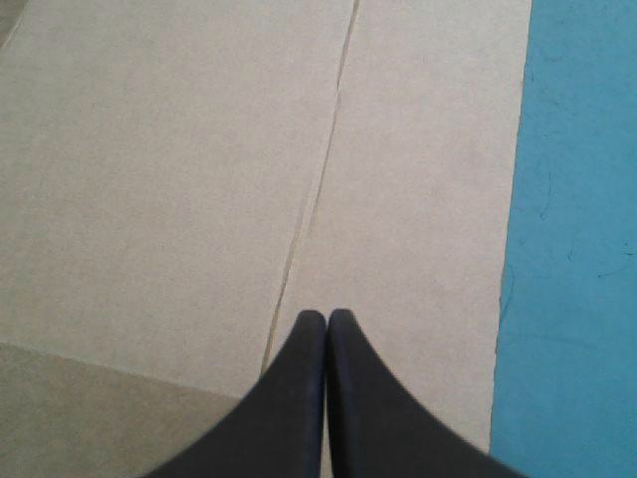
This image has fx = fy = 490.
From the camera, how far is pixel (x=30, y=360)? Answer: roughly 22.8 centimeters
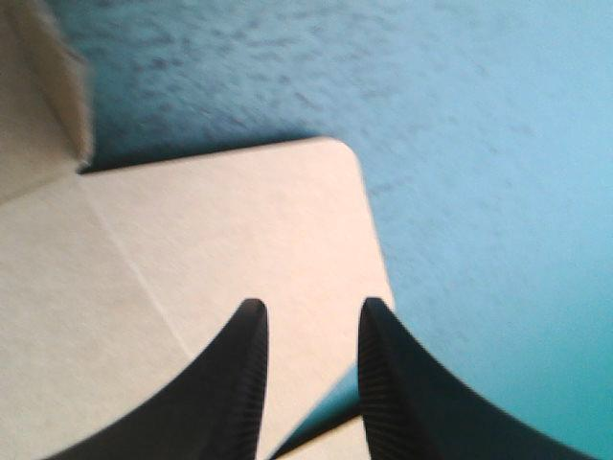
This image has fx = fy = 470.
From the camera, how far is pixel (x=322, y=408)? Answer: roughly 25.1 centimeters
